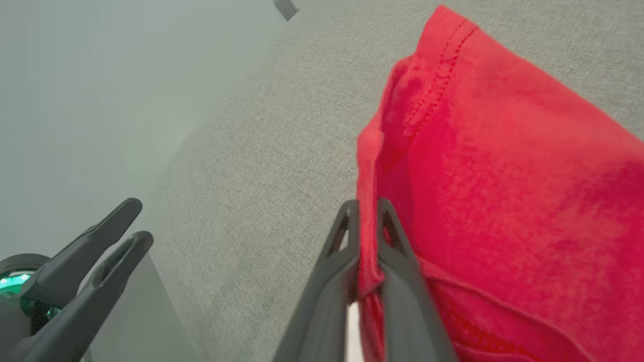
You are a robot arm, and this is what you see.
[request] Tell me how far into the scene pixel <278, 306> sits, measured from the camera. Answer in m.
[reply] 0.246
[request] Which one is closer up, pixel <331, 69> or pixel <624, 81>?
[reply] pixel <624, 81>
[request] Is pixel <117, 280> nearer to the point the photo was taken from than pixel <24, 196>? Yes or no?
[reply] Yes.
[request] Depth estimate for pixel <284, 138>, please. Answer in m.
[reply] 0.341
